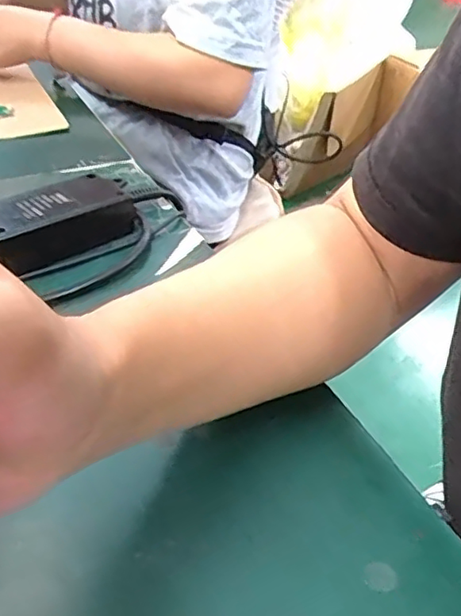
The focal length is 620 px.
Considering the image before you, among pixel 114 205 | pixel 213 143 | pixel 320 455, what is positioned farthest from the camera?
pixel 213 143

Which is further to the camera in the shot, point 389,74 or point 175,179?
point 389,74

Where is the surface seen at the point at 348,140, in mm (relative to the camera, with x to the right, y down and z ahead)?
(384, -541, 2054)

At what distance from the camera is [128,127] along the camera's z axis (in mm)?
839

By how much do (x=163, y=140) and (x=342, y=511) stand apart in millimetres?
647

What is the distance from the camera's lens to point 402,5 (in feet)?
6.78

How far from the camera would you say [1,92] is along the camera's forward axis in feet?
2.37

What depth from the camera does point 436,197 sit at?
0.977ft

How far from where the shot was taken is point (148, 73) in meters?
0.74

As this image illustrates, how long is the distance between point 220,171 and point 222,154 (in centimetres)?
2.6

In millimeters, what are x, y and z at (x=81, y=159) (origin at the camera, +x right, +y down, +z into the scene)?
(-134, -133, 562)

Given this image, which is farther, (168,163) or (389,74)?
(389,74)

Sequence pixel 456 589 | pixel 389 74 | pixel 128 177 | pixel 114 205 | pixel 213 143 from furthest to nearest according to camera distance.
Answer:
pixel 389 74
pixel 213 143
pixel 128 177
pixel 114 205
pixel 456 589

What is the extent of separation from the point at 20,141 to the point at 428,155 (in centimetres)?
41.8

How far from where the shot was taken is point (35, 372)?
0.14m

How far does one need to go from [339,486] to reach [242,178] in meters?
0.69

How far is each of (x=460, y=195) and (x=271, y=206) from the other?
0.73 metres

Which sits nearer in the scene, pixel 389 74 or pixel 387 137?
pixel 387 137

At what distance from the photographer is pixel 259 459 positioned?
293 millimetres

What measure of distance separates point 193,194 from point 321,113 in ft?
3.76

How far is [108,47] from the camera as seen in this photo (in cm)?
69.8

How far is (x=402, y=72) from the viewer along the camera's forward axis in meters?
2.08

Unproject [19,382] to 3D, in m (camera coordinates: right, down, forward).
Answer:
(-0.048, 0.017, 0.138)
